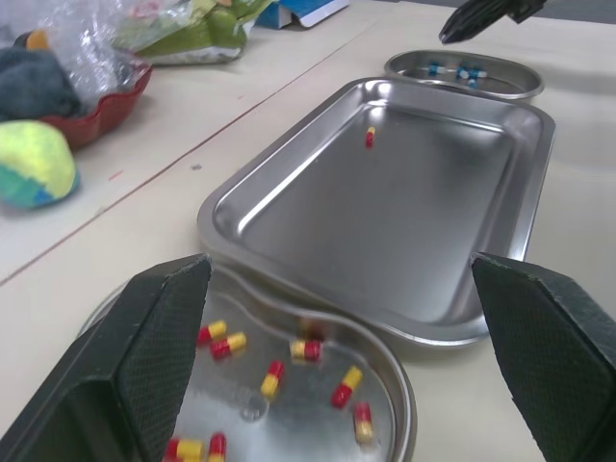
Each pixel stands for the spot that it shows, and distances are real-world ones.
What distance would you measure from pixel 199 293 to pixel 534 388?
0.244 feet

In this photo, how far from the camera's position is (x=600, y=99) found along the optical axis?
16.40 inches

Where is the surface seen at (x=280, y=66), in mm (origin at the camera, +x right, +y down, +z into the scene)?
(-42, -230, 520)

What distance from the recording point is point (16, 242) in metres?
0.283

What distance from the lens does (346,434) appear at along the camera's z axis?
17.8cm

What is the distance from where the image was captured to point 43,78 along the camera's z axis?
13.69 inches

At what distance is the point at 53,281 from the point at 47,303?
19 mm

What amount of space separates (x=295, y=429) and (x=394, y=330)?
0.069 meters

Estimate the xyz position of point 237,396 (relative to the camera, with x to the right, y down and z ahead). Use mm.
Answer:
(-38, 84, 195)

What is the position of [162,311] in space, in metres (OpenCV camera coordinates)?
(-0.028, 0.014, 0.070)

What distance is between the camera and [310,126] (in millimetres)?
358

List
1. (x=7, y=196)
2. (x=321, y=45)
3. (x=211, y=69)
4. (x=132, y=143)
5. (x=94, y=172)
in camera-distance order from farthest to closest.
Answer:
1. (x=321, y=45)
2. (x=211, y=69)
3. (x=132, y=143)
4. (x=94, y=172)
5. (x=7, y=196)

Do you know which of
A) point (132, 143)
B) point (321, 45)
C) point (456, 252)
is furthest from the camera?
point (321, 45)

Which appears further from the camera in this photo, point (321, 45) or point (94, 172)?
point (321, 45)

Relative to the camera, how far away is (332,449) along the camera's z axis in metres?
0.174

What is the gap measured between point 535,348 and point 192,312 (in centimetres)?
7.2

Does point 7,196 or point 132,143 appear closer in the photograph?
point 7,196

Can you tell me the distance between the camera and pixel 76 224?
0.294m

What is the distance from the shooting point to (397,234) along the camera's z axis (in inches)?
10.96

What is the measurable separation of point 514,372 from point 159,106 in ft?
1.519

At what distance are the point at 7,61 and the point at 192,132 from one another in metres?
0.174

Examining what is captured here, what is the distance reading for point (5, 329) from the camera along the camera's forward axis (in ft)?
0.740

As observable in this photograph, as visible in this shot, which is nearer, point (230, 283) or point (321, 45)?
point (230, 283)
